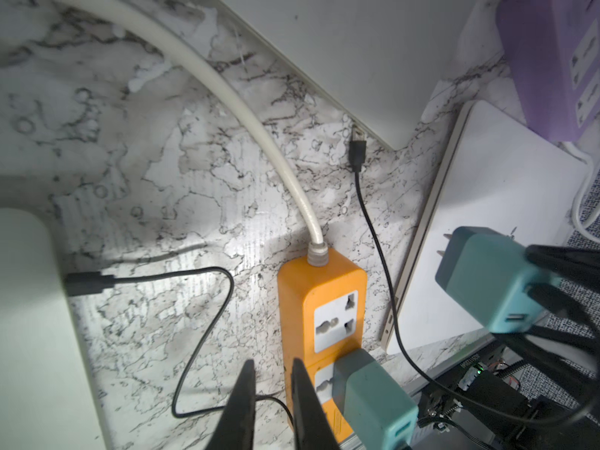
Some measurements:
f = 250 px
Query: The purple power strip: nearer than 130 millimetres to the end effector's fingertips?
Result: no
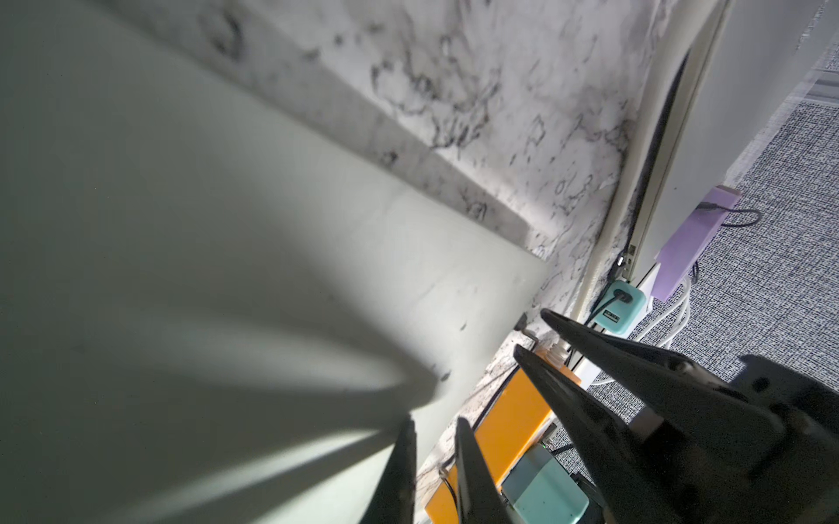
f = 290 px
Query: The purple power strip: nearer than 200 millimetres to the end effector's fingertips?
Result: no
